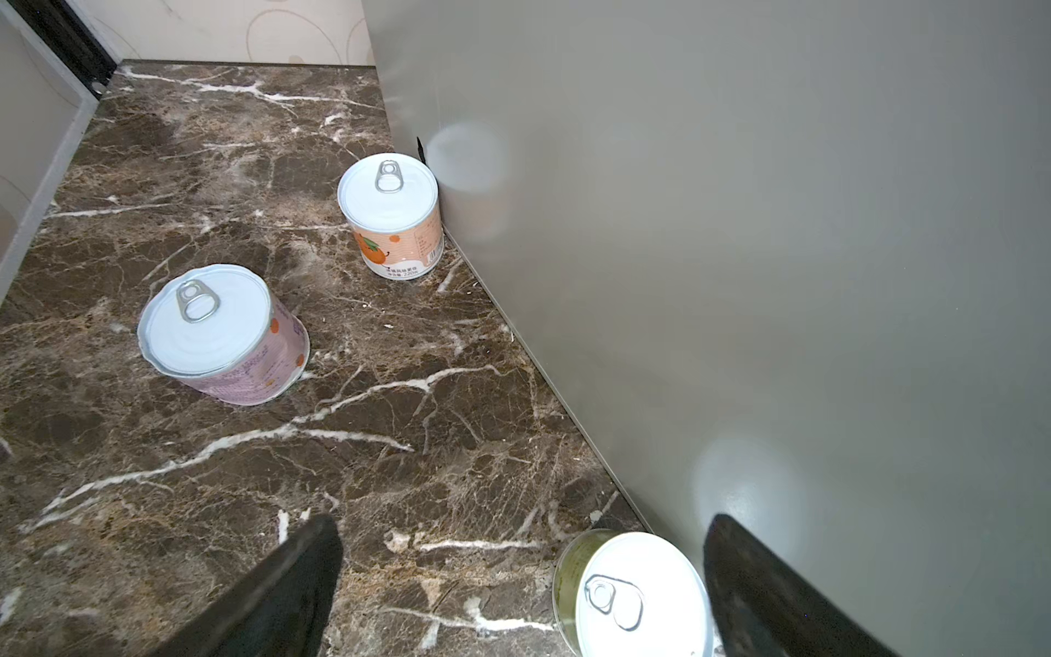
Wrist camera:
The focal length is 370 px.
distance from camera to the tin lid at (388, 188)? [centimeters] 28.9 centimeters
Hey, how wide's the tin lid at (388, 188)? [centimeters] 7.5 centimeters
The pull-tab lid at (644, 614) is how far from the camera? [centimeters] 19.3 centimeters
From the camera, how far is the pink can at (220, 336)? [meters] 0.231 meters
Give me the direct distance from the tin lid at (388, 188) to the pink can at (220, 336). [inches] 5.9 inches
